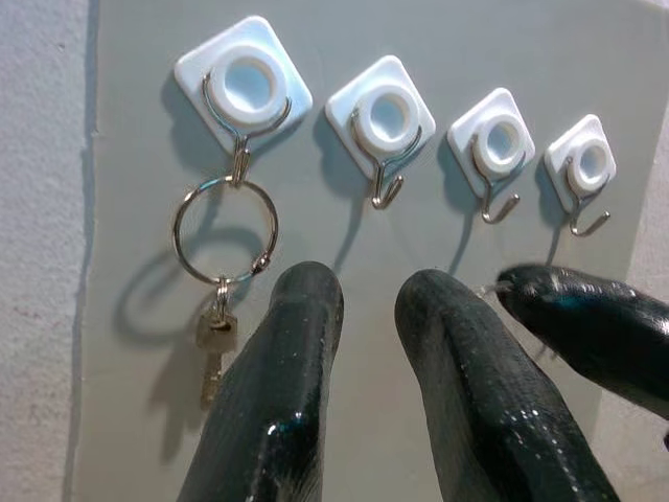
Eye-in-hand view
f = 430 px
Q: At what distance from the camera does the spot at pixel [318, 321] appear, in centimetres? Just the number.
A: 7.3
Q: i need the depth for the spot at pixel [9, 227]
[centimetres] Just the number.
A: 14.1
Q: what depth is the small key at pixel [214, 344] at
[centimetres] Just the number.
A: 15.9
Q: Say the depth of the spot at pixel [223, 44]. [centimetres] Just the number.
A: 15.1
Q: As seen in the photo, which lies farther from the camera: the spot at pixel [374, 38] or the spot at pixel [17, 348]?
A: spot at pixel [374, 38]
